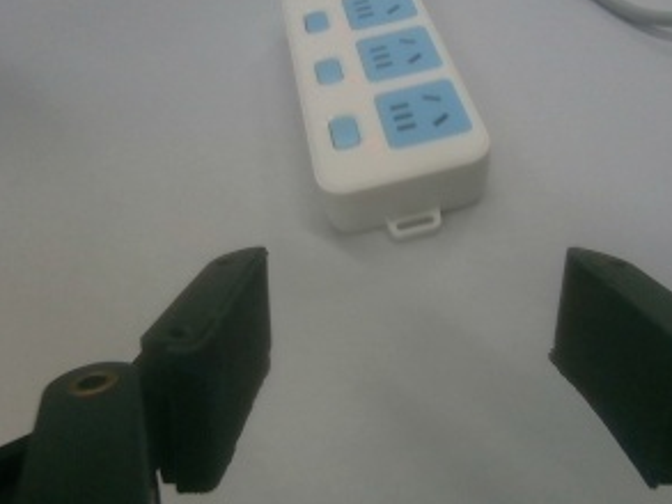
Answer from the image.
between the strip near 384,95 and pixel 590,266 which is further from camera strip near 384,95
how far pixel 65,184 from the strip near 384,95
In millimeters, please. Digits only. 170
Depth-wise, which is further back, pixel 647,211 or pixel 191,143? pixel 191,143
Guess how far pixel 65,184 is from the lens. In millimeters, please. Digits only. 264
